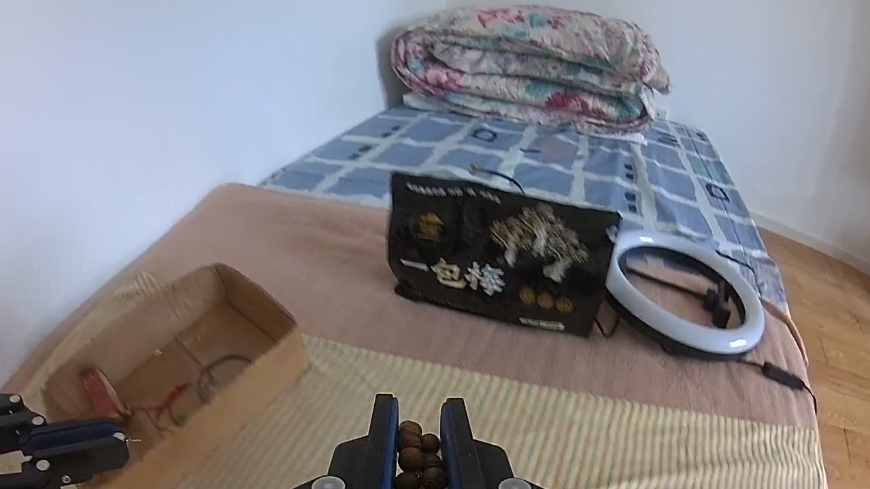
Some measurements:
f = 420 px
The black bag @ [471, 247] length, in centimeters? 23.0 cm.
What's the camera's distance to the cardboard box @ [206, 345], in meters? 0.419 m.
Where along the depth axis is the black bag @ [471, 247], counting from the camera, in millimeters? 422 mm.
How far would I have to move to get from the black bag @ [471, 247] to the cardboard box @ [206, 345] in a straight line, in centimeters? 30.3 cm.
